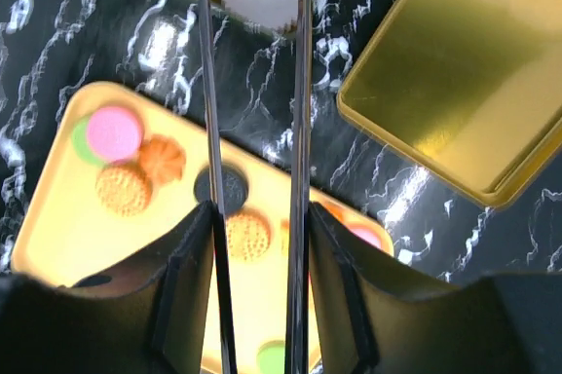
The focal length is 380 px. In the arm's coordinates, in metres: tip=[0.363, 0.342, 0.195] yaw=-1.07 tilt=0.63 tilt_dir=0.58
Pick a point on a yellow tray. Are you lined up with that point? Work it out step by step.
Yellow tray: at (70, 238)
Going straight down, the gripper lands at: (274, 131)
Offset right in the image ≈ -0.191 m
Offset up in the image ≈ -0.101 m
Image right, in the arm's axes = (cos(yaw), sin(yaw)) = (cos(-1.07), sin(-1.07)) = (0.480, -0.877)
Image up, in the arm's axes = (-sin(yaw), cos(yaw)) = (0.877, 0.480)
Move = offset right × image right + offset up × image up = -0.191 × (0.480, -0.877) + (-0.101) × (0.877, 0.480) = (-0.180, 0.119) m
Target = tip + move = (0.363, 0.342) + (-0.180, 0.119) = (0.183, 0.461) m
Distance to move = √((-0.180)² + 0.119²) = 0.216 m
Lined up (within 0.02 m)? 0.216 ≥ 0.02, so no
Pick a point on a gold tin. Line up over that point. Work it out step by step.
Gold tin: at (460, 82)
Going straight down, the gripper lands at: (274, 131)
Offset right in the image ≈ 0.150 m
Offset up in the image ≈ 0.040 m
Image right, in the arm's axes = (cos(yaw), sin(yaw)) = (cos(-1.07), sin(-1.07)) = (0.480, -0.877)
Image up, in the arm's axes = (-sin(yaw), cos(yaw)) = (0.877, 0.480)
Move = offset right × image right + offset up × image up = 0.150 × (0.480, -0.877) + 0.040 × (0.877, 0.480) = (0.107, -0.112) m
Target = tip + move = (0.363, 0.342) + (0.107, -0.112) = (0.470, 0.230) m
Distance to move = √(0.107² + (-0.112)²) = 0.155 m
Lined up already (within 0.02 m)? 0.155 ≥ 0.02, so no
